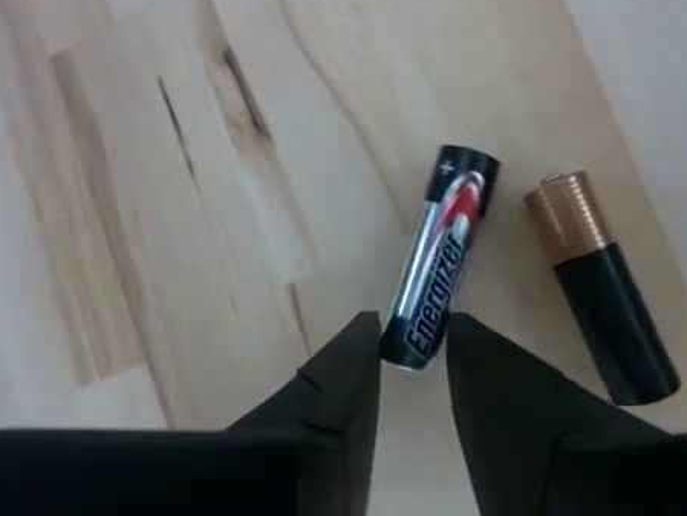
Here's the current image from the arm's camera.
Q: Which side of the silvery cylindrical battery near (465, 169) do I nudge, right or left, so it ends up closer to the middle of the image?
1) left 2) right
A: 2)
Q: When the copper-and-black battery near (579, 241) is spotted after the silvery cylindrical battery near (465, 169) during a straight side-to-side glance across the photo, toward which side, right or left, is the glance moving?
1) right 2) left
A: 1)
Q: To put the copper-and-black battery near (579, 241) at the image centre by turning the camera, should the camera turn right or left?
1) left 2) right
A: 2)
